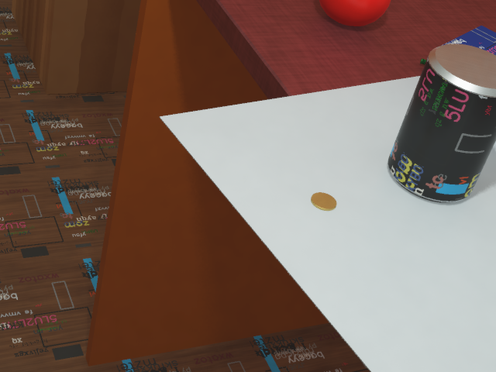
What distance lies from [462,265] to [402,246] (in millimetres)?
46

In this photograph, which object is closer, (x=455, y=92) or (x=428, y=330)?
(x=428, y=330)

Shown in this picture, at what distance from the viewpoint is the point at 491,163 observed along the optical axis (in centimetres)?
77.3

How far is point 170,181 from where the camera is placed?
50.78 inches

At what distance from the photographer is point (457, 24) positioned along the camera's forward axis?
39.46 inches

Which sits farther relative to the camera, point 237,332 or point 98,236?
point 98,236

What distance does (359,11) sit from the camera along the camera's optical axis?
0.896m

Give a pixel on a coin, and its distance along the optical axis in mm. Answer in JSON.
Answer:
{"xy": [323, 201], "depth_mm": 670}

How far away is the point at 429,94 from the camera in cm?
66.4

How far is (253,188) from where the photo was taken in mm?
668

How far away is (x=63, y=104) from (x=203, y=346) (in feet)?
2.603

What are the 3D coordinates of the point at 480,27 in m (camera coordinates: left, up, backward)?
(-0.234, 0.160, -0.878)

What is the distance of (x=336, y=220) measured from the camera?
2.162ft

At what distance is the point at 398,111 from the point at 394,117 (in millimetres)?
14

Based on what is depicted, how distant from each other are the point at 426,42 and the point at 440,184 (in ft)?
0.989

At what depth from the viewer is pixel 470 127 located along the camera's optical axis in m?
0.658

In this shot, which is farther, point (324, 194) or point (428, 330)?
point (324, 194)

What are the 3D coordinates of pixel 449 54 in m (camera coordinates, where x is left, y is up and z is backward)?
(-0.156, 0.102, -0.673)
